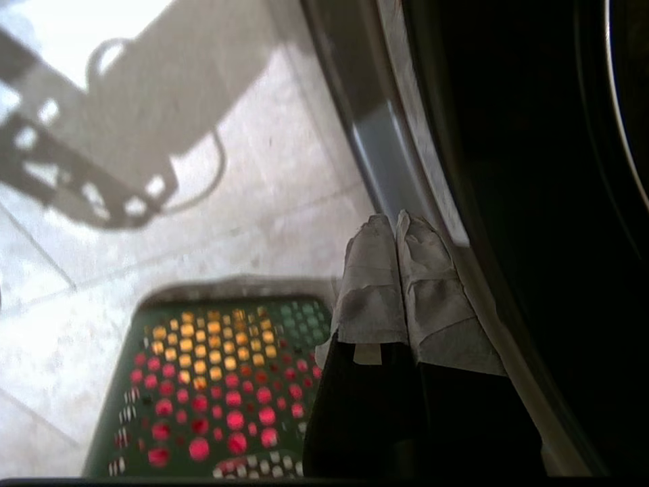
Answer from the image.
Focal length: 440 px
1. What's the depth to the dark grey front-loading washing machine at (397,149)? Tell me briefly.
Approximately 25.2 cm.
2. Depth check: is the green perforated plastic laundry basket at (220,378) in front of the spot at pixel (461,148) from the camera's point of view? Return a boolean.
false
3. From the camera, how far is the spot at pixel (146,371)? Tell me briefly.
Maybe 56.0 cm.
4. how far between the green perforated plastic laundry basket at (220,378) and the dark grey front-loading washing machine at (397,149)
Tell me briefly.
Approximately 41.8 cm.
5. does the spot at pixel (354,198) sit further than 100 cm away from the lens
Return a boolean.
false
6. Is the spot at pixel (357,55) less than 40 cm from the camera? Return a boolean.
true
7. How far off is the spot at pixel (185,21) from whoever took this picture? Answer in a sentence.
I'd say 46.5 cm.
8. ok so the spot at pixel (74,195) and the spot at pixel (100,284), which one is further away from the camera in this shot
Answer in a sentence.
The spot at pixel (100,284) is the more distant one.
